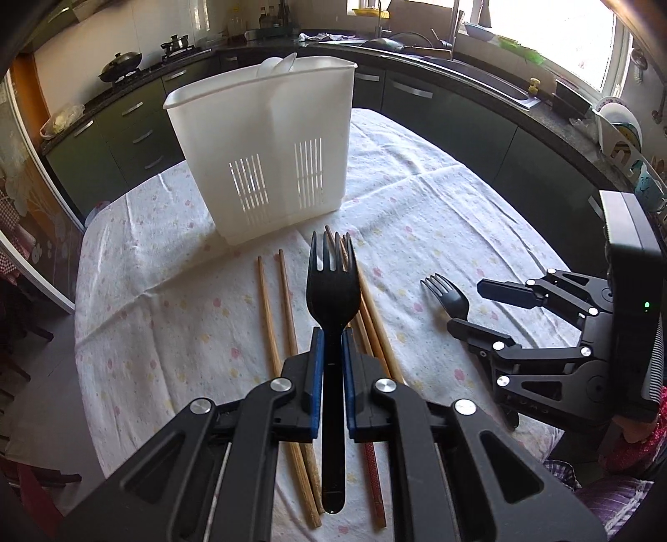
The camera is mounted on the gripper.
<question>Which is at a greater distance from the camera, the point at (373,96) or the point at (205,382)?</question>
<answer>Ranking the point at (373,96) and the point at (205,382) by depth, the farther comes out as the point at (373,96).</answer>
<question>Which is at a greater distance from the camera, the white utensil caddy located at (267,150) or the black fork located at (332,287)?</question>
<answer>Ranking the white utensil caddy located at (267,150) and the black fork located at (332,287) by depth, the farther comes out as the white utensil caddy.</answer>
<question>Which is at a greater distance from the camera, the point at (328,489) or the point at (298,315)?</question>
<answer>Ranking the point at (328,489) and the point at (298,315) by depth, the farther comes out as the point at (298,315).</answer>
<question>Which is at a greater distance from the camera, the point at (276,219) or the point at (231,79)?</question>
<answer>Ranking the point at (276,219) and the point at (231,79) by depth, the farther comes out as the point at (276,219).</answer>
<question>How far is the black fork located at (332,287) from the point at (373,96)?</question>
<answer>From the black fork located at (332,287) to the point at (373,96) it is 79.2cm.</answer>
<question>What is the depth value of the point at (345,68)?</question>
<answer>Along the camera's viewing axis, the point at (345,68) is 14.3cm out.</answer>
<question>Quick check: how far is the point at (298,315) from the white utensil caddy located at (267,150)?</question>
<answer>The point at (298,315) and the white utensil caddy located at (267,150) sit about 13.6cm from each other.</answer>
